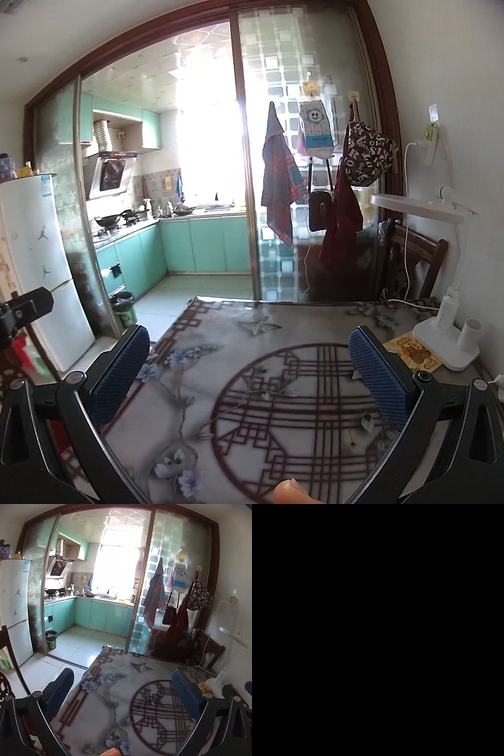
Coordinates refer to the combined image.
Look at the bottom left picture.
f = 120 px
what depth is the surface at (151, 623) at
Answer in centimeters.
Estimated at 115.3 cm.
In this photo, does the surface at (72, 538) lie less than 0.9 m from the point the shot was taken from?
No
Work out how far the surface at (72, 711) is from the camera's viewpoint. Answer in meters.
Estimated at 0.325 m.
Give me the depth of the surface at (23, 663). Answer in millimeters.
1250 mm.
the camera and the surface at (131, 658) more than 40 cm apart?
Yes
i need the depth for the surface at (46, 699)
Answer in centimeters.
The depth is 5.8 cm.
